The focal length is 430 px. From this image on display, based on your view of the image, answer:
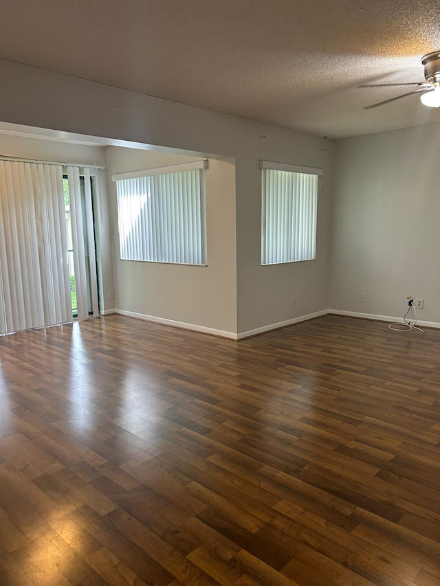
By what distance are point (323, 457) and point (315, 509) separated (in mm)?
496

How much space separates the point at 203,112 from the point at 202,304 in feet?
7.47

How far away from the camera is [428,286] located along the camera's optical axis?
18.3 ft

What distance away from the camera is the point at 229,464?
99.0 inches

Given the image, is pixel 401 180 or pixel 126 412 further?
pixel 401 180

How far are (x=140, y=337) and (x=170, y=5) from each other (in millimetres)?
3802

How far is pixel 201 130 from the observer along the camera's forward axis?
446 cm

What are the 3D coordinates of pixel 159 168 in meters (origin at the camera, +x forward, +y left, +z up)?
(5.72, 0.81, 1.66)

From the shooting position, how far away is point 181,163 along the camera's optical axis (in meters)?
5.38

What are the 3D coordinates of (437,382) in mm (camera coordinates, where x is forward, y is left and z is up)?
(3693, -1872, -775)

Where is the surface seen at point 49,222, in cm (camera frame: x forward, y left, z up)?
(578, 230, 95)

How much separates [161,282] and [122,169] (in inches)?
71.3

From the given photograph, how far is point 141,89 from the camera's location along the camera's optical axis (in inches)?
149

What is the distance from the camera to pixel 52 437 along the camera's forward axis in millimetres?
2859

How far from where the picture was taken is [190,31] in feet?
8.61

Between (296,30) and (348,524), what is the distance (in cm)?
276

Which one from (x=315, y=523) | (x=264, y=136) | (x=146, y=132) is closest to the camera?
(x=315, y=523)

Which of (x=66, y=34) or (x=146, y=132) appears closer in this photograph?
(x=66, y=34)

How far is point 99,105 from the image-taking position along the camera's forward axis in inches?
143

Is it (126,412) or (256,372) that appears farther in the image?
(256,372)

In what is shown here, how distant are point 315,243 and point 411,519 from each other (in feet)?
15.0

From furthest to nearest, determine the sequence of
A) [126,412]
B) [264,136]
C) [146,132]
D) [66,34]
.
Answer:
[264,136] > [146,132] > [126,412] > [66,34]

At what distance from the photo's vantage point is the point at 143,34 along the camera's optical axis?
266cm
